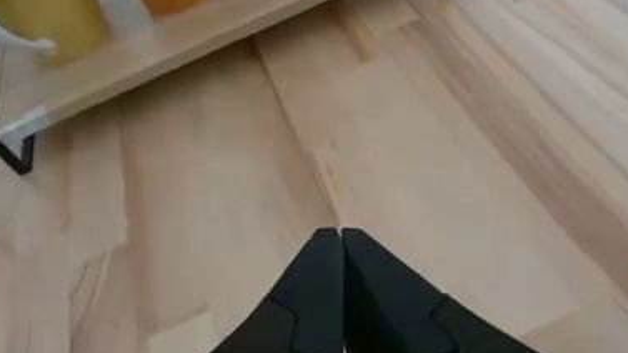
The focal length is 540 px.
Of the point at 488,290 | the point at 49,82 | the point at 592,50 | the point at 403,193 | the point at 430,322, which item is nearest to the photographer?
the point at 430,322

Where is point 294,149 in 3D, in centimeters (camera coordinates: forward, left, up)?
(39.5, 1.5, 2.0)

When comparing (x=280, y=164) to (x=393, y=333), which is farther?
(x=280, y=164)

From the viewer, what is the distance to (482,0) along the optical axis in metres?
0.449

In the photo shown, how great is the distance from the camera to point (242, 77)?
1.528ft

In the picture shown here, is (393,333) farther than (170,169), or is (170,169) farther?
(170,169)

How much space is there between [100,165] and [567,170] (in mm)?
346

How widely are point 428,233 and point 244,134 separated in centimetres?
16.9

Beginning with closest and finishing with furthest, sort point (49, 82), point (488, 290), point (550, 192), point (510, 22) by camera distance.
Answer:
point (488, 290) < point (550, 192) < point (510, 22) < point (49, 82)

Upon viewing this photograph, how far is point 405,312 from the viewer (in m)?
0.072

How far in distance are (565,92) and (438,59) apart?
95 millimetres

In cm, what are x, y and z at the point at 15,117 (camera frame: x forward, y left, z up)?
(43.7, 24.7, 4.9)

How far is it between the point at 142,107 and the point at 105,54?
0.183 feet

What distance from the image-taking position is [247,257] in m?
0.345

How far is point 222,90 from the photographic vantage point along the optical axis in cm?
46.1

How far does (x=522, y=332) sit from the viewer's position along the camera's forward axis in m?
0.275

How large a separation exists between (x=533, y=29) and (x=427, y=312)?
39.5cm

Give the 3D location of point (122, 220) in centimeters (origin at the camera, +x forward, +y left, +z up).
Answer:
(39.4, 14.1, -3.2)

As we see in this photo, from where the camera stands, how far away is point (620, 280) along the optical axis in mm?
280

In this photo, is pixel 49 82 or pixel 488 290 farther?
pixel 49 82

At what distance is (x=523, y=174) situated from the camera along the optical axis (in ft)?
1.092

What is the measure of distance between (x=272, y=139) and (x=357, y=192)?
0.087 meters

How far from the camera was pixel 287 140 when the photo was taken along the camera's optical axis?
40.3cm
